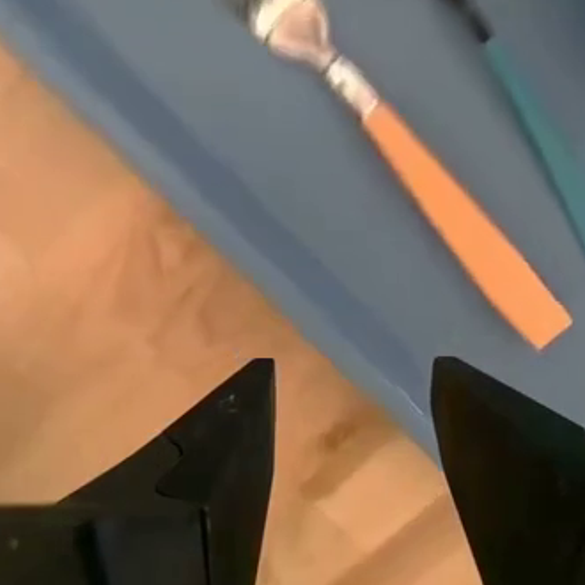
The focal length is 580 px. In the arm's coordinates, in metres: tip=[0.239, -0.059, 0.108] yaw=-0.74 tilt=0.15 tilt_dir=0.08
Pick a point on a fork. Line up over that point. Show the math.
Fork: at (438, 210)
Going straight down, the gripper lands at: (298, 270)
Error right in the image ≈ 0.051 m
Error up in the image ≈ 0.022 m
Image right, in the arm's axes = (cos(yaw), sin(yaw)) = (cos(-0.74), sin(-0.74)) = (0.738, -0.674)
Image up, in the arm's axes = (-sin(yaw), cos(yaw)) = (0.674, 0.738)
Move = error right × image right + error up × image up = 0.051 × (0.738, -0.674) + 0.022 × (0.674, 0.738) = (0.052, -0.018) m
Target = tip + move = (0.239, -0.059) + (0.052, -0.018) = (0.291, -0.077) m
Length of the move = √(0.052² + (-0.018)²) = 0.055 m
Lined up before the move (within 0.02 m)? 0.055 ≥ 0.02, so no
